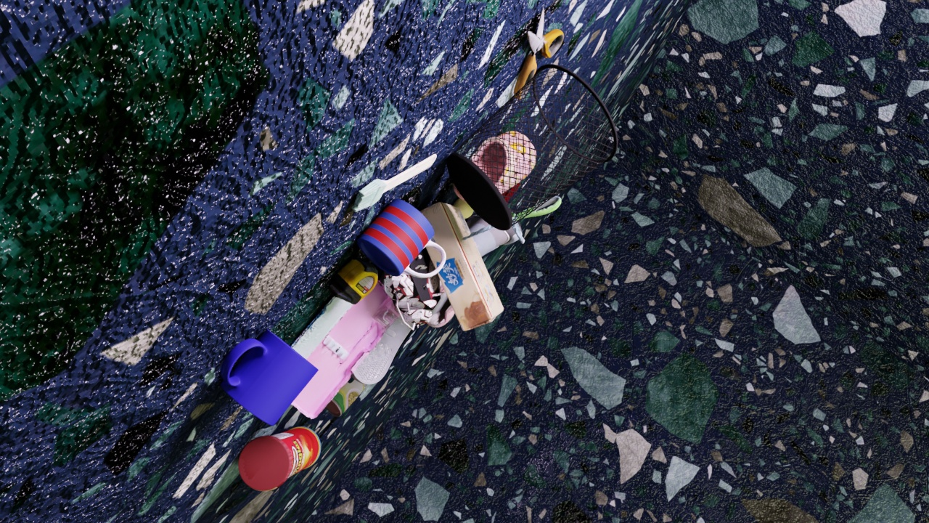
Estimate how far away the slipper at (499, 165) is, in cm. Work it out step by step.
Edge pixels: (489, 137), (525, 178)
Physical size parallel to the image plane ≈ 9.5 cm
Apparent size = √((525 − 489)² + (178 − 137)²) = 55 px
Focal length ≈ 670 px
Depth = focal length × physical size / apparent size = 670 × 9.5 / 55 = 115.7 cm
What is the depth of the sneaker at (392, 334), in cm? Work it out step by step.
Edge pixels: (405, 274), (365, 384)
Physical size parallel to the image plane ≈ 20.2 cm
Apparent size = √((405 − 365)² + (384 − 274)²) = 117 px
Depth = focal length × physical size / apparent size = 670 × 20.2 / 117 = 115.7 cm
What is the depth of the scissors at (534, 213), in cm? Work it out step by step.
Edge pixels: (466, 238), (562, 198)
Physical size parallel to the image plane ≈ 16.8 cm
Apparent size = √((562 − 466)² + (238 − 198)²) = 104 px
Depth = focal length × physical size / apparent size = 670 × 16.8 / 104 = 108.2 cm
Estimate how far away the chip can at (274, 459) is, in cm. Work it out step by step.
Edge pixels: (241, 478), (314, 432)
Physical size parallel to the image plane ≈ 15.3 cm
Apparent size = √((314 − 241)² + (478 − 432)²) = 86 px
Depth = focal length × physical size / apparent size = 670 × 15.3 / 86 = 119.2 cm
